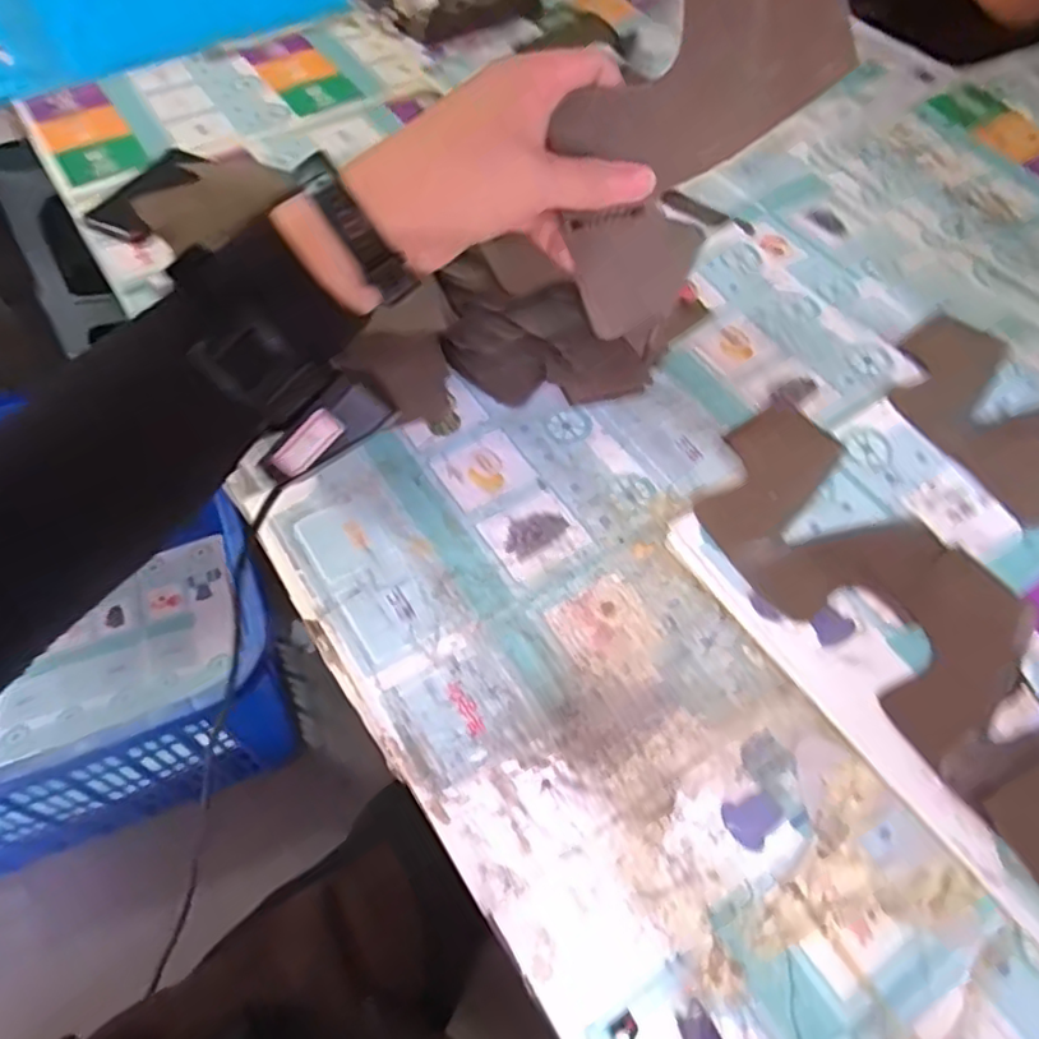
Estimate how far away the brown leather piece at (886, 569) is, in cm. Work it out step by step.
Edges: (726, 435), (997, 706)
True span ≈ 26.8 cm
Span in pixels = √((997 − 726)² + (706 − 435)²) = 383 px
Focal length ≈ 770 px
Depth = focal length × true span ÷ span in pixels = 770 × 26.8 ÷ 383 = 53.9 cm
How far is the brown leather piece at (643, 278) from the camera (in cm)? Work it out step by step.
Edges: (566, 239), (704, 239)
True span ≈ 6.8 cm
Span in pixels = 704 − 566 = 138 px
Depth = focal length × true span ÷ span in pixels = 770 × 6.8 ÷ 138 = 37.9 cm
